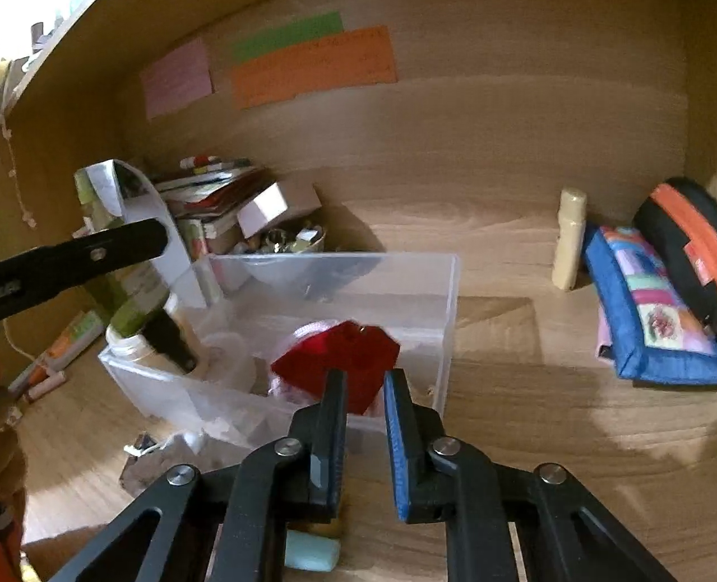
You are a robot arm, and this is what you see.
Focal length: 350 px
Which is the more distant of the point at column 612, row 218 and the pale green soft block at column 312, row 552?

the point at column 612, row 218

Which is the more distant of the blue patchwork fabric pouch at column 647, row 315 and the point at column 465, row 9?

the point at column 465, row 9

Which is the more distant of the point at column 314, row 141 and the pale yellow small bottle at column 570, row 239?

the point at column 314, row 141

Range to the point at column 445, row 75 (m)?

0.285 metres

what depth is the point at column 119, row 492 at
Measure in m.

0.191 metres

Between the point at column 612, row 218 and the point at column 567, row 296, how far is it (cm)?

10.5 centimetres

